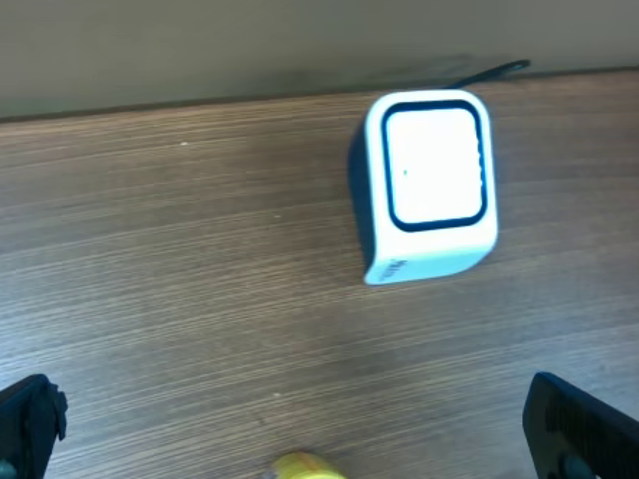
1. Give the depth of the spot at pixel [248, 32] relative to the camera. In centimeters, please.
Approx. 33.2 cm
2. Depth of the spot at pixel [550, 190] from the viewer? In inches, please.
Approx. 16.6 in
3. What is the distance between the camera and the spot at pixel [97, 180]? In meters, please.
Approx. 0.350 m
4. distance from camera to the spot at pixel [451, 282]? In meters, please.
Approx. 0.378 m
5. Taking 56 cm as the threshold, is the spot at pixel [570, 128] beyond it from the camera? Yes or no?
No
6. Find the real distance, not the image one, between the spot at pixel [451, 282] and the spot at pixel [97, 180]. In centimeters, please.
Approx. 28.9 cm
